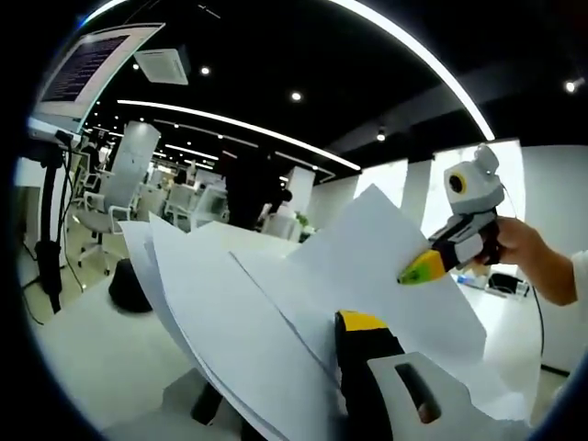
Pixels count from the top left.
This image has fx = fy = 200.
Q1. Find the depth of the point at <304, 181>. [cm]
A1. 627.9 centimetres.

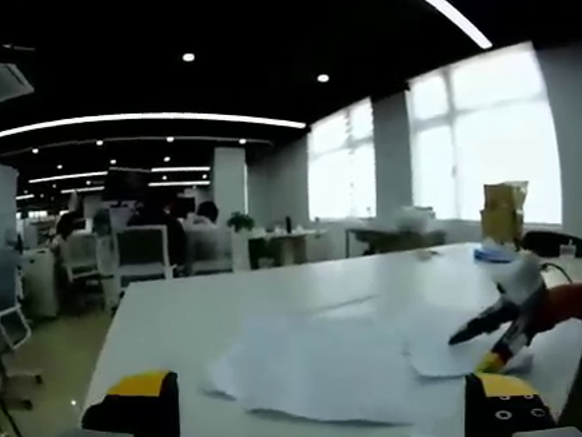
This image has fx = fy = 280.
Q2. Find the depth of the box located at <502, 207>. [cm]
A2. 143.9 centimetres.

